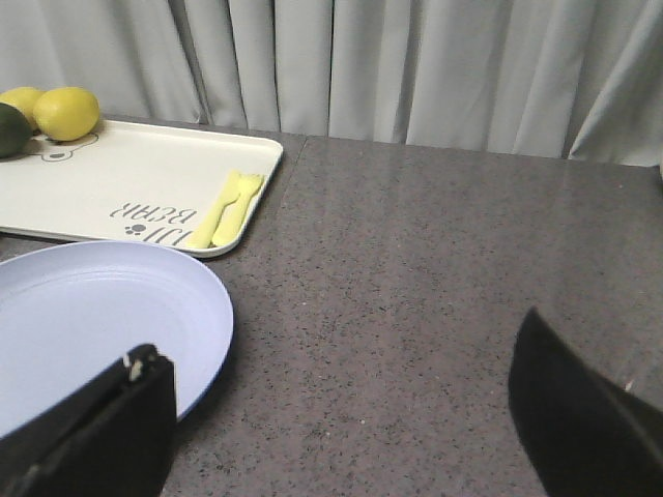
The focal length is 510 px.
The plate near 81,302 is located 37 cm from the end effector's fingertips.
